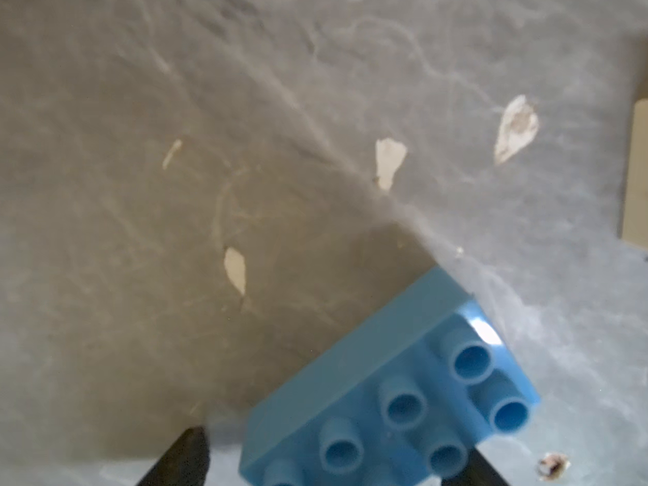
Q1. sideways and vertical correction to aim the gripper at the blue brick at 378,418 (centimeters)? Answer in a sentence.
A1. In the wrist camera view, aligning the jaws with the blue brick at 378,418 takes a move of 1.3 centimeters right and 2.4 centimeters up.

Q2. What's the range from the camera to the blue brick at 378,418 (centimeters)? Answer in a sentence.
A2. The z-distance from the camera to the blue brick at 378,418 is 7.5 centimeters.

